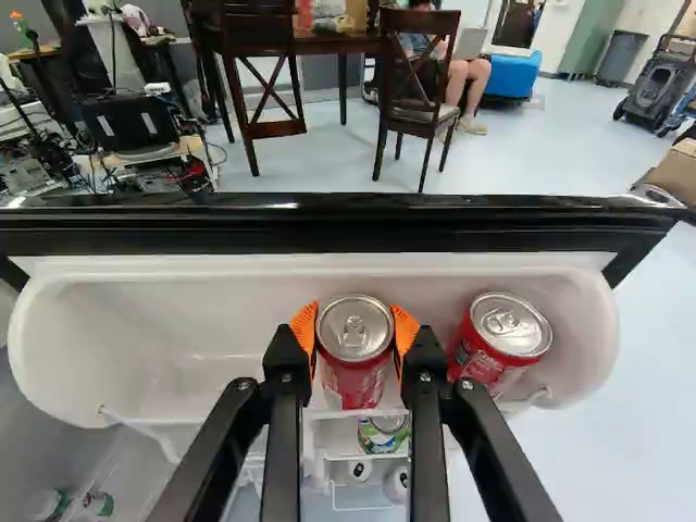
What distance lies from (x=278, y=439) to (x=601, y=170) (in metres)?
3.041

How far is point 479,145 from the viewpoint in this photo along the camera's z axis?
2414 millimetres

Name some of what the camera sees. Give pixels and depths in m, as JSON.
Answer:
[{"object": "fridge door bin", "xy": [164, 327], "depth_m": 0.214}, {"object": "red can", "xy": [356, 371], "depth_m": 0.168}]

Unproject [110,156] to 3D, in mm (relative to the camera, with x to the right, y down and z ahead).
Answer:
(-1131, -525, 1153)

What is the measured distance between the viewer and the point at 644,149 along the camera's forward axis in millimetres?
2541

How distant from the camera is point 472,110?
2528 mm

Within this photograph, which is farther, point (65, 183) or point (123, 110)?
point (65, 183)

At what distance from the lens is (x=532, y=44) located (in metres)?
5.294

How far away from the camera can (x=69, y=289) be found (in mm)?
162

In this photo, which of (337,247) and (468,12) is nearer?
(337,247)

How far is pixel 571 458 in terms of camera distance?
2.380 ft

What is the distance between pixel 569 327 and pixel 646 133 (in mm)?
4598

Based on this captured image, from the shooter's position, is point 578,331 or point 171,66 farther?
point 171,66

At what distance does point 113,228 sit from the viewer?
0.463 ft

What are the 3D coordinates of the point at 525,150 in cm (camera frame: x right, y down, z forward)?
(153.6, -111.2, 237.0)

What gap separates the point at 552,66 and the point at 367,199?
7.529m

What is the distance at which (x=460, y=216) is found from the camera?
5.72 inches

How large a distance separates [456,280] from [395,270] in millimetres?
49
